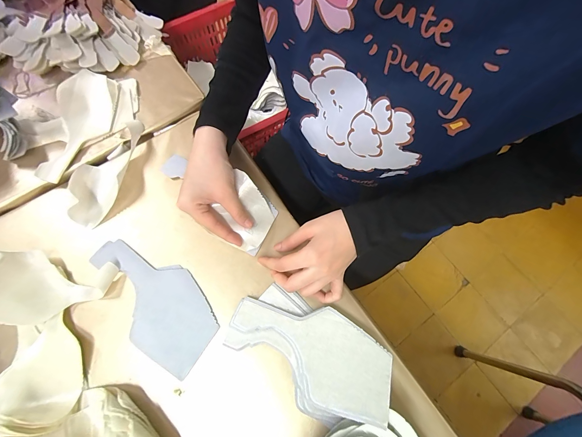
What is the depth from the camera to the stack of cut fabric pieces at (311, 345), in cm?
30.4
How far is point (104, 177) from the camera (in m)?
0.372
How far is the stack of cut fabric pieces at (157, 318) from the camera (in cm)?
33.3
